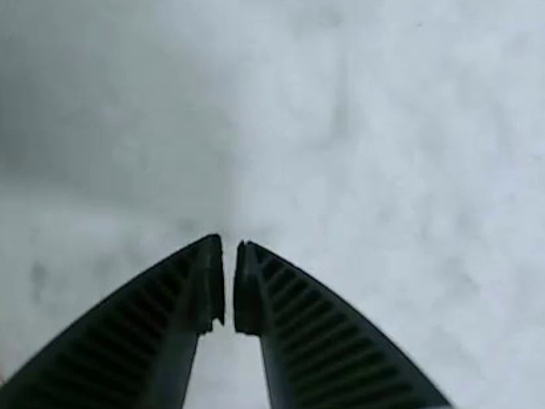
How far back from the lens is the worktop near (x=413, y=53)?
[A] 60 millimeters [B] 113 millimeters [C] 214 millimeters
[B]
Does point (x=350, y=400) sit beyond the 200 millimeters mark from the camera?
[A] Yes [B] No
[B]
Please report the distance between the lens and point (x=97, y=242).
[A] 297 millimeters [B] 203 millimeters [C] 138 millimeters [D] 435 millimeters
[C]
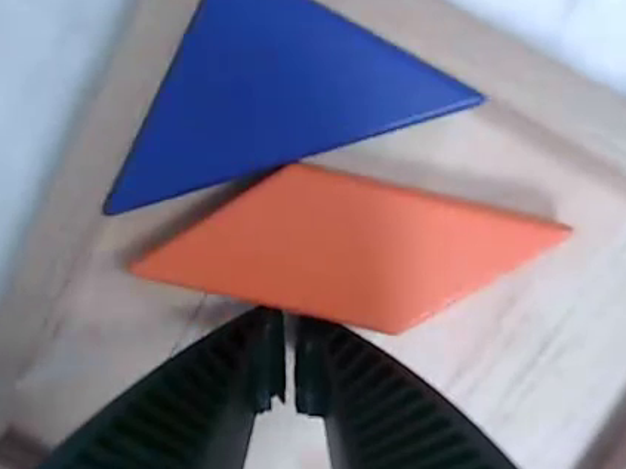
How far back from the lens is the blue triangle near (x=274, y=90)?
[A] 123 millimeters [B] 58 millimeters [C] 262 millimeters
[A]
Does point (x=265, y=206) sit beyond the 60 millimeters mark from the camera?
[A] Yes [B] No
[A]
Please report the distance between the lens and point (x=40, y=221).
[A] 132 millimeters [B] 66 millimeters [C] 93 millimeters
[A]
